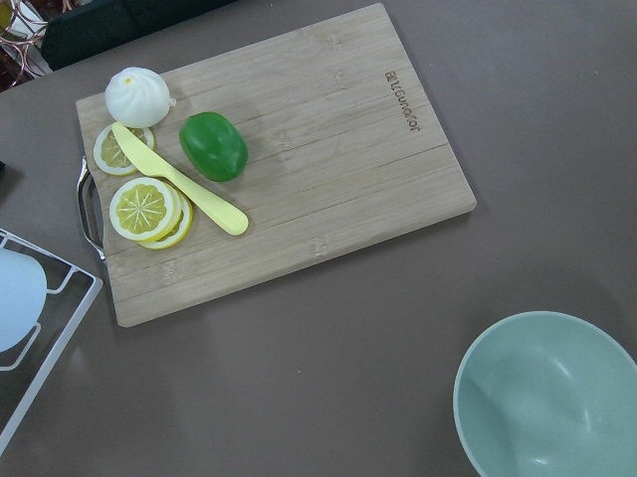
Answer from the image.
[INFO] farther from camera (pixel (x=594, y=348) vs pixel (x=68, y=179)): pixel (x=68, y=179)
